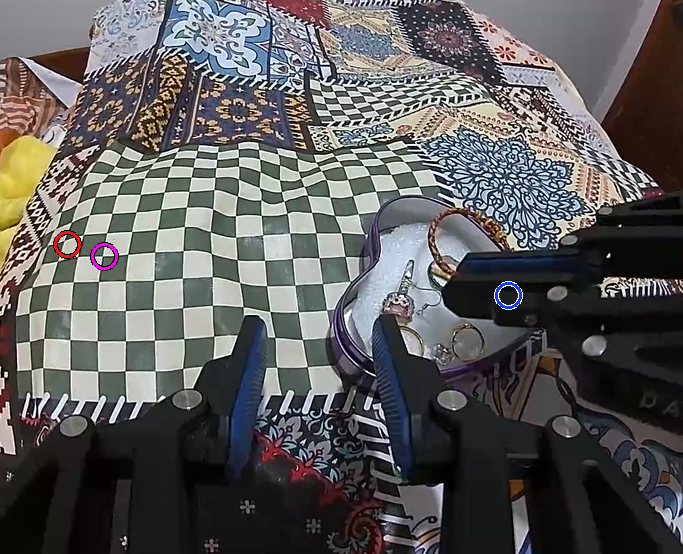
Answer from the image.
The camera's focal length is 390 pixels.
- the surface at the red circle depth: 17.1 centimeters
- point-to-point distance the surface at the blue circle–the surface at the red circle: 21.2 centimeters
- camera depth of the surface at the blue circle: 12.6 centimeters
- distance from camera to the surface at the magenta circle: 17.0 centimeters
